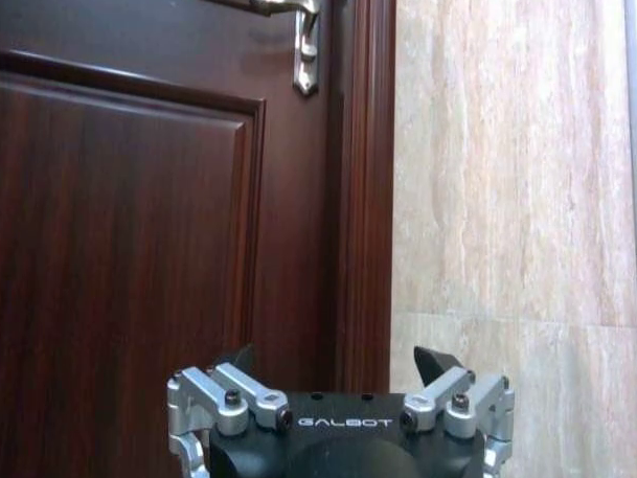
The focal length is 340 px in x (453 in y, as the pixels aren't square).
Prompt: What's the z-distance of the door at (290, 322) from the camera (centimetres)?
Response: Around 56.7 centimetres

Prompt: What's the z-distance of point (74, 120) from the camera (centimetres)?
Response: Around 52.3 centimetres

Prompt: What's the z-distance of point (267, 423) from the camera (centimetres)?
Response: Around 13.2 centimetres

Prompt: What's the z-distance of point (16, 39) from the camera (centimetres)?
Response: Around 51.5 centimetres

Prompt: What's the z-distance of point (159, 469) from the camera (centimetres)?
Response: Around 50.8 centimetres

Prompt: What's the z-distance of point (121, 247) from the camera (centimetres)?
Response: Around 52.0 centimetres

